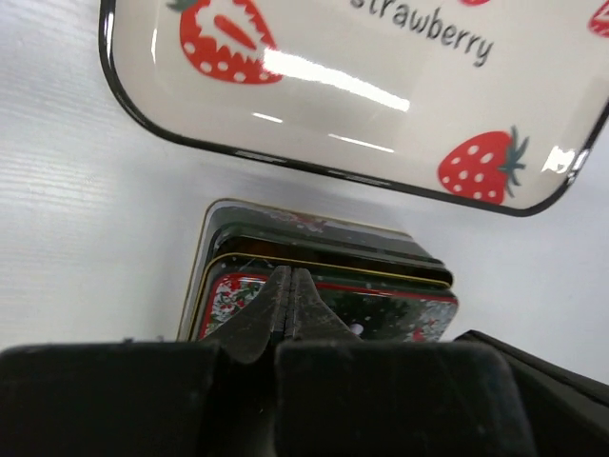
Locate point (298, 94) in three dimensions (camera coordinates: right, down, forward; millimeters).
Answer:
(-5, -84, 226)

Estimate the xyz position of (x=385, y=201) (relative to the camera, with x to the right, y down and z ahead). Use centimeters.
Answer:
(5.9, -2.4, 28.2)

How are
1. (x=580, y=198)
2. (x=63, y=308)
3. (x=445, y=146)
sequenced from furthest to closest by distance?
(x=580, y=198) → (x=445, y=146) → (x=63, y=308)

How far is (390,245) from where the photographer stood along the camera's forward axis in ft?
0.865

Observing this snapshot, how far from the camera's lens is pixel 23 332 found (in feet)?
0.786

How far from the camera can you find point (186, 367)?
3.9 centimetres

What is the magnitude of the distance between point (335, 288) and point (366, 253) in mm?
37

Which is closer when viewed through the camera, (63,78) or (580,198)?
(63,78)

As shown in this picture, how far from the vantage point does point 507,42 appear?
25.3 cm

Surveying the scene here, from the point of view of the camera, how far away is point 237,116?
0.220 metres

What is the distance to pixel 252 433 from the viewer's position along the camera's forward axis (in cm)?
6.8

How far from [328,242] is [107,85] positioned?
150mm

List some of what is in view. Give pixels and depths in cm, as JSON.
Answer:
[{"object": "white strawberry-printed tray", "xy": [334, 125], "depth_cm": 24.1}]

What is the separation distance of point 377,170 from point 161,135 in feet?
0.473

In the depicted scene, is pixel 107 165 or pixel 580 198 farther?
pixel 580 198

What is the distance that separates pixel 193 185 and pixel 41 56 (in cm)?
9.7

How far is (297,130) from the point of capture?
23.5 cm

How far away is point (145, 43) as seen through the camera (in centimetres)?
19.0
